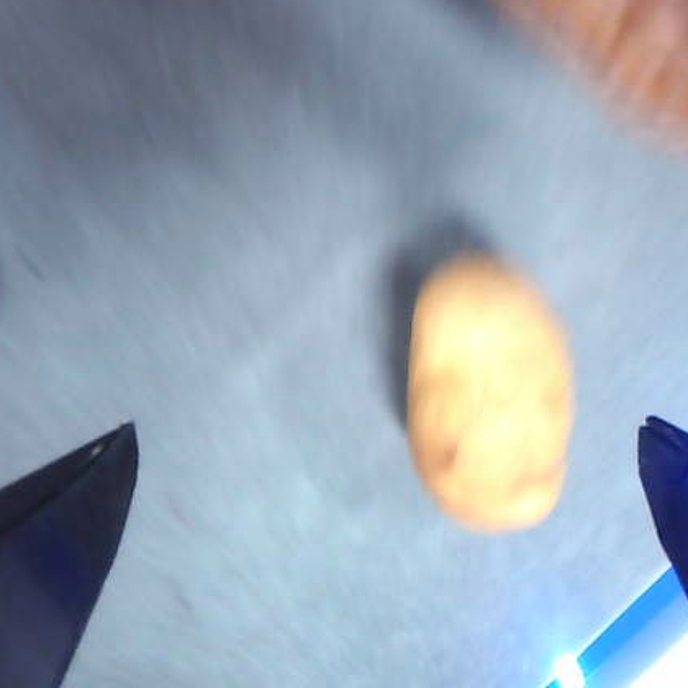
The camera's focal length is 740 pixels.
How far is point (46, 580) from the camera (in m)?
0.082
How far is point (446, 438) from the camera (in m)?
0.242
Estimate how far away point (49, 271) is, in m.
0.289
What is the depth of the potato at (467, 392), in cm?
25.9
